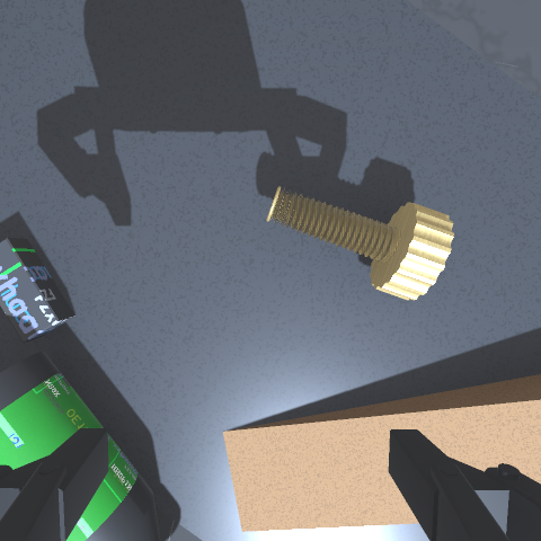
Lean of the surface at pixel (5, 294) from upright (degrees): 90
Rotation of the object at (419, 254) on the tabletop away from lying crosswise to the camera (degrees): 20
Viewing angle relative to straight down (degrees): 3
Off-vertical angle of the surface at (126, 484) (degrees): 9
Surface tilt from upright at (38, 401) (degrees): 30
